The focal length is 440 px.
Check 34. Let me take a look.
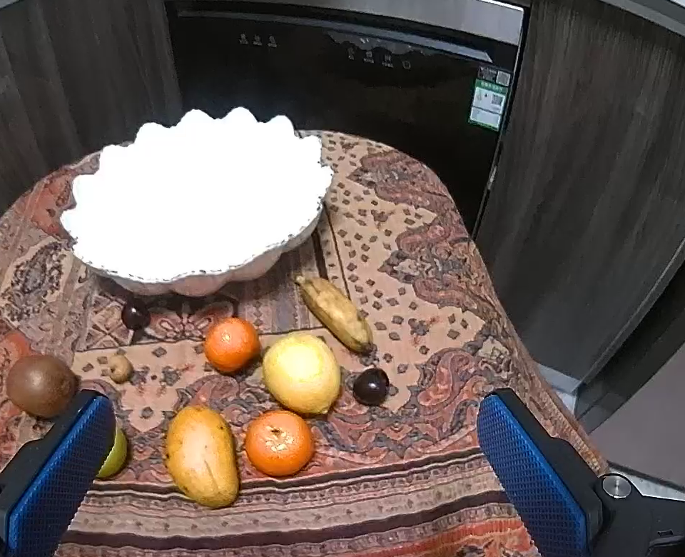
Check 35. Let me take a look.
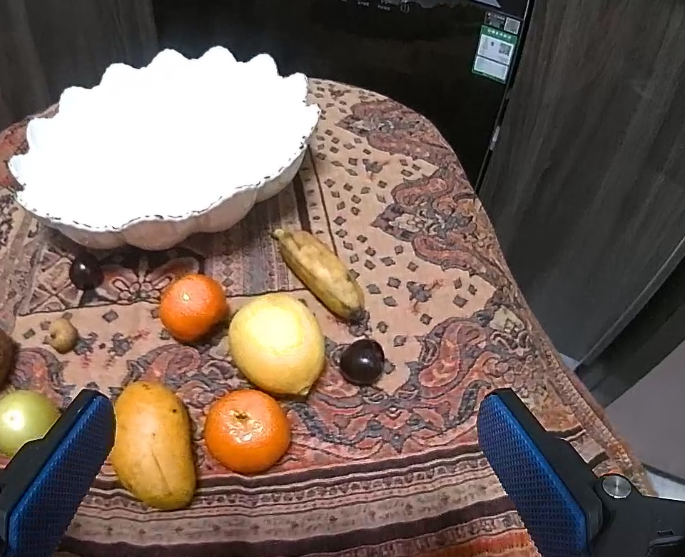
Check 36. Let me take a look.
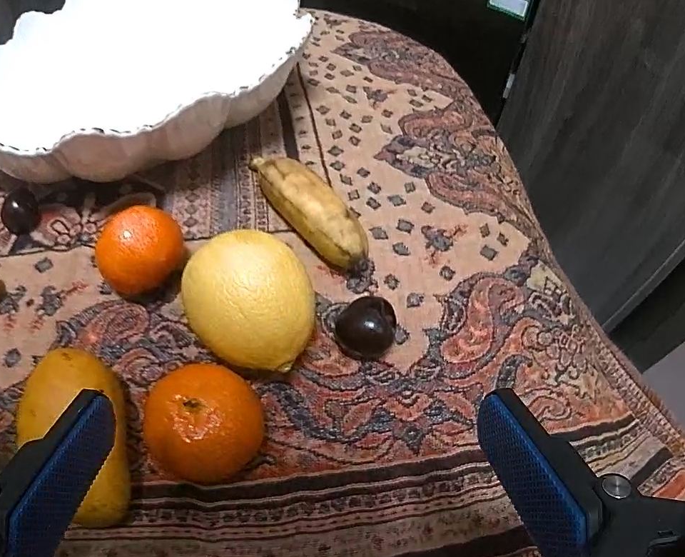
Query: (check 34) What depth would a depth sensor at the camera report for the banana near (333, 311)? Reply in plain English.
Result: Estimated at 37.3 cm.
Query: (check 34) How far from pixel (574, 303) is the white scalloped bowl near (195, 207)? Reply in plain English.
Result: Close to 62.2 cm.
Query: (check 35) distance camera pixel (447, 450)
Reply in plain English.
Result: I'd say 24.8 cm.
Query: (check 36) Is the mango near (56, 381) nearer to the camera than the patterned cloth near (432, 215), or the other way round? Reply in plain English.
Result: That's the mango.
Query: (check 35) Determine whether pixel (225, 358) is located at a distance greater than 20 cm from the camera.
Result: Yes.
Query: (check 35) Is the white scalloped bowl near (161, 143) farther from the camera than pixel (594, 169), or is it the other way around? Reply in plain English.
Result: Pixel (594, 169) is further.
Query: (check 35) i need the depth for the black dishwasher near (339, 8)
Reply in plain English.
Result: The depth is 50.0 cm.
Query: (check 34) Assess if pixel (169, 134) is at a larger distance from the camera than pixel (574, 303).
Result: No.
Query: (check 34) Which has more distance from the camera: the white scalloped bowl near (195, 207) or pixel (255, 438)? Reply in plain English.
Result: The white scalloped bowl near (195, 207) is more distant.
